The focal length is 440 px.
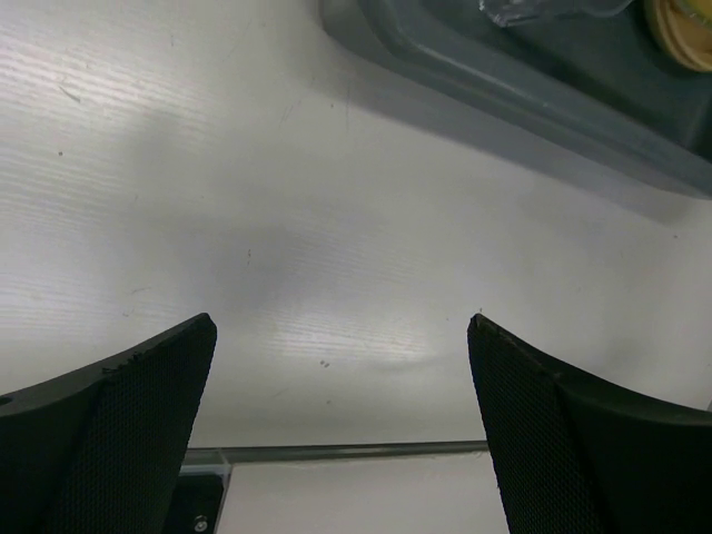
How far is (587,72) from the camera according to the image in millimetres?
401

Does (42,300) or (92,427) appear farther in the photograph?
(42,300)

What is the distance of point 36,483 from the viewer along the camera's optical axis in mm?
67

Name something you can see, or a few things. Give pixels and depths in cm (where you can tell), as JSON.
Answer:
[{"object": "plate", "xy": [684, 20], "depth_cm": 38.1}, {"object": "cup", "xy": [534, 11]}]

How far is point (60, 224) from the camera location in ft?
0.889

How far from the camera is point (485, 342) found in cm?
12.6

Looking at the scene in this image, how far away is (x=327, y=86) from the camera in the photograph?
31.3 centimetres

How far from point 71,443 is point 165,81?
0.841 ft

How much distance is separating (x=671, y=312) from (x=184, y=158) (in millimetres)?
632

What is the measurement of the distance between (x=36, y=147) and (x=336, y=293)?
0.224m

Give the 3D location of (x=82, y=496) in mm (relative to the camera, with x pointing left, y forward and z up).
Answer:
(49, 78, -40)

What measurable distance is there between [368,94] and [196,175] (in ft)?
0.458

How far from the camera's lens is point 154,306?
0.308m

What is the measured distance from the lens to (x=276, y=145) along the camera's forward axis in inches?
12.21

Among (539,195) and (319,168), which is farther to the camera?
(539,195)

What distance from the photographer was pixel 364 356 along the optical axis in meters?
0.396

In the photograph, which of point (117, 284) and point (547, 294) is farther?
point (547, 294)

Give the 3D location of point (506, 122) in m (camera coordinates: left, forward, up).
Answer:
(-0.133, 0.383, 0.131)
